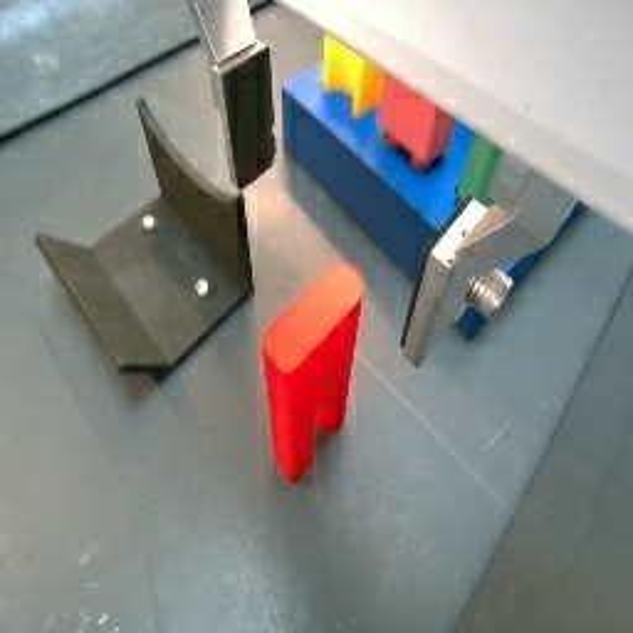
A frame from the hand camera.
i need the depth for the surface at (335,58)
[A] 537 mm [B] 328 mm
B
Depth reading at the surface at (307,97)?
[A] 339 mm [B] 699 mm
A
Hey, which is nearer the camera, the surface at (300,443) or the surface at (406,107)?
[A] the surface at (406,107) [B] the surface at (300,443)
B
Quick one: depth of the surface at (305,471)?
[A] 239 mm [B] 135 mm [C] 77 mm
A
